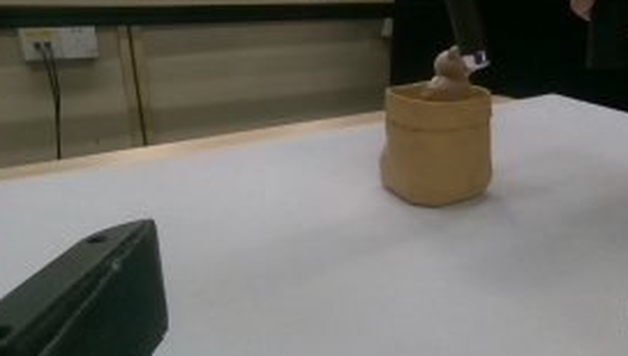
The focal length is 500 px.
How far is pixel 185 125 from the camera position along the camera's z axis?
62.98 inches

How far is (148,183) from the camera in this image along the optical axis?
1.305 feet

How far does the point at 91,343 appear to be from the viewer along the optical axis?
7.1 cm

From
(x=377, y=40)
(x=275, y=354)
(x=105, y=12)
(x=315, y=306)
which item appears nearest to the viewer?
(x=275, y=354)

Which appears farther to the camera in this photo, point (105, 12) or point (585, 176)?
point (105, 12)

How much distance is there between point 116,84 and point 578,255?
4.568 ft

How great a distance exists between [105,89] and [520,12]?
1113 mm

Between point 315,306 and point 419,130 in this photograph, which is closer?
point 315,306

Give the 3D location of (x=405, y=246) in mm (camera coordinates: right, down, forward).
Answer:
(58, 43, 312)

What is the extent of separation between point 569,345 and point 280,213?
0.654 ft

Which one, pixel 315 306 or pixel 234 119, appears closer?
pixel 315 306

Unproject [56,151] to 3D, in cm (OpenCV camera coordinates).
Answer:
(-70.5, -7.1, 143.3)

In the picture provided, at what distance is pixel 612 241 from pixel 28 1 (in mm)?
1361

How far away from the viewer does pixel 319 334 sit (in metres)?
0.236

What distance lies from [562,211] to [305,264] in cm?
20.0

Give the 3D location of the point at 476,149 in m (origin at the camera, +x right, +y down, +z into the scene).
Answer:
(0.117, -0.021, 0.354)

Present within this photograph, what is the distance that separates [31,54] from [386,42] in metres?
1.110

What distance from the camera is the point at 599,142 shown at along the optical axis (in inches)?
19.74

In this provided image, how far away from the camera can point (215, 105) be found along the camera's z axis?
162.0 centimetres

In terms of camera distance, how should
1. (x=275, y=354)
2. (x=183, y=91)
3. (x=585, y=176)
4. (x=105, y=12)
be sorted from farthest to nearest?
(x=183, y=91) > (x=105, y=12) > (x=585, y=176) > (x=275, y=354)

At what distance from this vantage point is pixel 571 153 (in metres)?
0.472

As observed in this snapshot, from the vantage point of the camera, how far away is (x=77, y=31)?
1.351 m

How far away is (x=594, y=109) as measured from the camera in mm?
618
